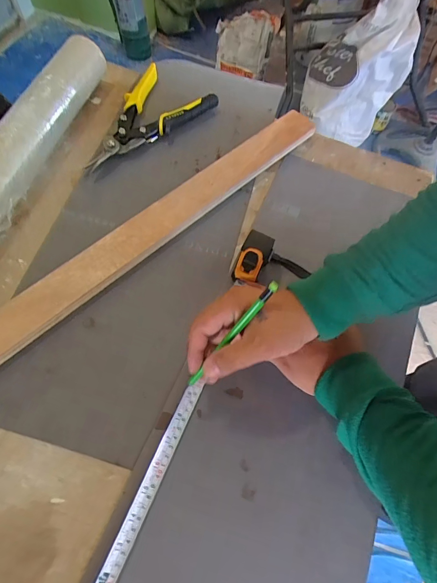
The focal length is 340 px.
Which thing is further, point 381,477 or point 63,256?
point 63,256

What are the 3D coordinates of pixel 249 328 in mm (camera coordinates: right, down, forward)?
(27, 32, 302)

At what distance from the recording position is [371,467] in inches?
11.57

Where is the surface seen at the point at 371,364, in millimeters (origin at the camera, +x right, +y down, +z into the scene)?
(156, 75, 352)

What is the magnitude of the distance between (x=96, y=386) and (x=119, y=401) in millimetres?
32

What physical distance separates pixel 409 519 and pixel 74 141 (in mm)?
621

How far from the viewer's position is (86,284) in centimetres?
42.4

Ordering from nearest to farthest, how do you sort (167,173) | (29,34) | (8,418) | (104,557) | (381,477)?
(381,477), (104,557), (8,418), (167,173), (29,34)

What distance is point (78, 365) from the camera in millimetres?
402

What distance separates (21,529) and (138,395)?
0.538 ft

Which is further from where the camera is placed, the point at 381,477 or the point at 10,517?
the point at 10,517

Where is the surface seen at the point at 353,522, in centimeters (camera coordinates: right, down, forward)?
(14.2, 24.2, 36.1)

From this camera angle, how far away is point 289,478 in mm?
376

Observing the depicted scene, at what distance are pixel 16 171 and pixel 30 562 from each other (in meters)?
0.449

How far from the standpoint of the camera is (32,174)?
0.484 meters

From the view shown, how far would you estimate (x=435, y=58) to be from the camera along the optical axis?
202.8 centimetres

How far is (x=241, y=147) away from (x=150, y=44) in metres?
1.748

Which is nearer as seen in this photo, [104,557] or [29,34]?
[104,557]

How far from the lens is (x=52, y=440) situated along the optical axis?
1.214 ft

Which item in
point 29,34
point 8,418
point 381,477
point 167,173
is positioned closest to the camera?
point 381,477

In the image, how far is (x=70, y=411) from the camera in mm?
381

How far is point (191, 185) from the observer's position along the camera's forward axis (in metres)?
0.482

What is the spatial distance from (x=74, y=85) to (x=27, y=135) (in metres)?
0.121
